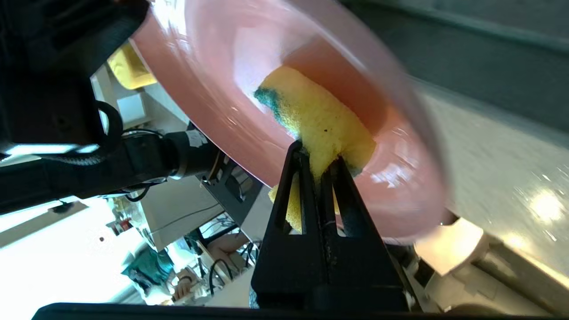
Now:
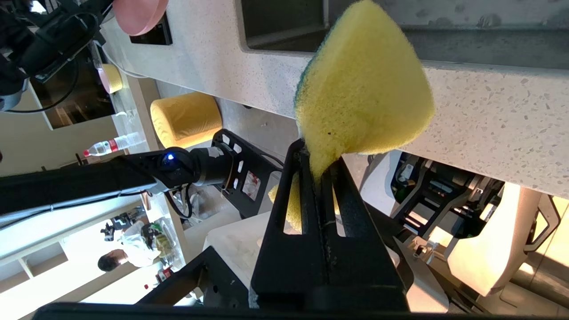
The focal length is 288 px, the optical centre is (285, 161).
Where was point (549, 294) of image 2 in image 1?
[493, 272]
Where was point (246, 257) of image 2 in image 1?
out of view
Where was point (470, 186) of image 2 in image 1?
hidden
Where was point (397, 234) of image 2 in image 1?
[403, 259]
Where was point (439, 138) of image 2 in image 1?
[538, 230]
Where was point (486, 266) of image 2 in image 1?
[451, 252]
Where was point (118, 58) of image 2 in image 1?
out of view
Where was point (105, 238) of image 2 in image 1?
hidden
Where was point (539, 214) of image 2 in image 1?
hidden
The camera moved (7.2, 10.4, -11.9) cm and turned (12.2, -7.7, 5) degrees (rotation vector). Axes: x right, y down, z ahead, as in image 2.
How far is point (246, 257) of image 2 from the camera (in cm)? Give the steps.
Same point in image 1: out of view, so can't triangulate
Depth by eye ≈ 33.3 cm
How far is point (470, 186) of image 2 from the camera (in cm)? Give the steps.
Same point in image 1: hidden, so can't triangulate
Depth by eye ≈ 93.7 cm
